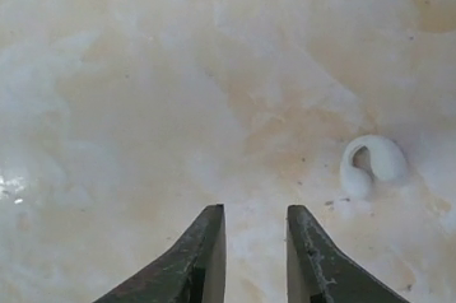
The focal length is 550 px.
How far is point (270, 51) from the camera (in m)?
0.219
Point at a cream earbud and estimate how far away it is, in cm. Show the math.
Pixel: (384, 153)
Opposite edges: (340, 179), (398, 147)
Apparent size = √((398 - 340)² + (179 - 147)²) = 66 px
True size ≈ 2.7 cm
Depth = focal length · true size / apparent size = 550 · 2.7 / 66 = 22.5 cm
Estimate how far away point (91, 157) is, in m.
0.248
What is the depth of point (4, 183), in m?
0.261
